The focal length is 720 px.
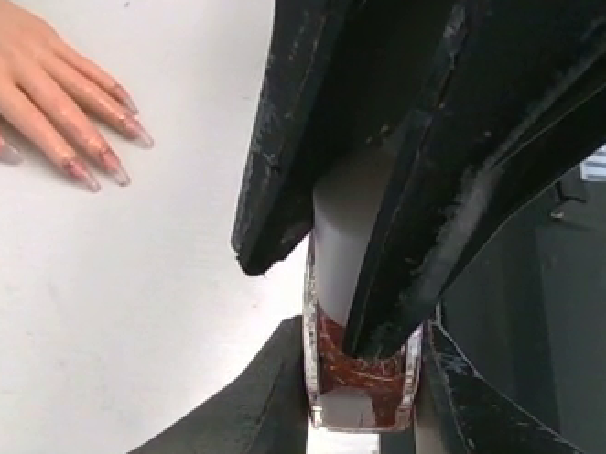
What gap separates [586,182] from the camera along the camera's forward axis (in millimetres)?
461

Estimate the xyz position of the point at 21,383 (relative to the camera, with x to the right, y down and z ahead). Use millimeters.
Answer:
(-148, 83, 391)

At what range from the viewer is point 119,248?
0.43 meters

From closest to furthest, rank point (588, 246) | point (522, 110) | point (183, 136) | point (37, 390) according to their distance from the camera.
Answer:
point (522, 110)
point (37, 390)
point (588, 246)
point (183, 136)

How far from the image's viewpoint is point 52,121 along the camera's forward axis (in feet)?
1.50

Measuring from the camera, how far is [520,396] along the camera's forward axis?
1.268 feet

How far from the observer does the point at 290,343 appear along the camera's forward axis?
0.430 ft

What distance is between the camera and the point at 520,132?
0.08m

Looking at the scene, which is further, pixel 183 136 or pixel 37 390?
pixel 183 136

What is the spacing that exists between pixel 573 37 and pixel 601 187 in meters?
0.43

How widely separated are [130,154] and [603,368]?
31.6cm

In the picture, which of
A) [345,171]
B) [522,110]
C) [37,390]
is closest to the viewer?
[522,110]

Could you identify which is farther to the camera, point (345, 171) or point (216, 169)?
point (216, 169)

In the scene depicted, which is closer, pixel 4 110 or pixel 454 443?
pixel 454 443

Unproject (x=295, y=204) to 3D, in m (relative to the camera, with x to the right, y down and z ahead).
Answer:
(-0.001, -0.003, 0.101)

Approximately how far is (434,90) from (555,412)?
0.35 metres

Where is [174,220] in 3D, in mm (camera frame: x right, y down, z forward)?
(-77, -4, 445)

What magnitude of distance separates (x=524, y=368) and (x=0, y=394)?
0.930 feet

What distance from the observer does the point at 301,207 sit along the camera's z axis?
10.2 cm

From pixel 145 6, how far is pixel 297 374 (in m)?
0.47

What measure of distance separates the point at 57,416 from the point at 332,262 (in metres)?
0.32

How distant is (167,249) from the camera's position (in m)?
0.43

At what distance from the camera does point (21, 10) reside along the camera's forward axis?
0.49 metres
